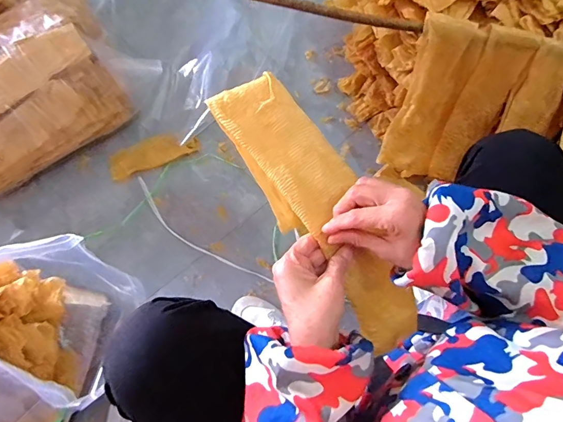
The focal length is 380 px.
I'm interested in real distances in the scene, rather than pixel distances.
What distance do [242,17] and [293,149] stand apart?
0.705m

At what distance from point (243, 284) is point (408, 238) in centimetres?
52.8

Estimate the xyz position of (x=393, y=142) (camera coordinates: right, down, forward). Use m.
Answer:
(0.227, -0.137, 0.747)

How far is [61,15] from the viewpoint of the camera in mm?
733

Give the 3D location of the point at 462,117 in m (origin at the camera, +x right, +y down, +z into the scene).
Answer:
(0.340, -0.174, 0.682)

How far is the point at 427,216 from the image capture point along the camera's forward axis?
1.049 feet

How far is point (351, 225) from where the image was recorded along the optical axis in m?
0.344

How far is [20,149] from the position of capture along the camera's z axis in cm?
77.0

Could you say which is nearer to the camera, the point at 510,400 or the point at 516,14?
the point at 510,400

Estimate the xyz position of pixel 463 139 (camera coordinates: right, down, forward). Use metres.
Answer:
(0.356, -0.139, 0.711)

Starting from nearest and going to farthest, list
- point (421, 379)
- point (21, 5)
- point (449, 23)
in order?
point (421, 379)
point (449, 23)
point (21, 5)

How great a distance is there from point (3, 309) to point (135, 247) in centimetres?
28.8

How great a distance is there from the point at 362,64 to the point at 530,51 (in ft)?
1.307

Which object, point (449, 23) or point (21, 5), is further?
point (21, 5)

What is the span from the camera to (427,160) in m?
0.760

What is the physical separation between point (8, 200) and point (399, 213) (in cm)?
86.1

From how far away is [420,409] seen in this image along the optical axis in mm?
271

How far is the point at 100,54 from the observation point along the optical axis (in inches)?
29.84

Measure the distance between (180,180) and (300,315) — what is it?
0.599m

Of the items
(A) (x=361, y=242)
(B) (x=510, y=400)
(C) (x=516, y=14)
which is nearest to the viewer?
(B) (x=510, y=400)

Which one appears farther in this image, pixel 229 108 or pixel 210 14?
pixel 210 14

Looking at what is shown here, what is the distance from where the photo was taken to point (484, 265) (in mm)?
331

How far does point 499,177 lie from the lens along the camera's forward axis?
0.461 m
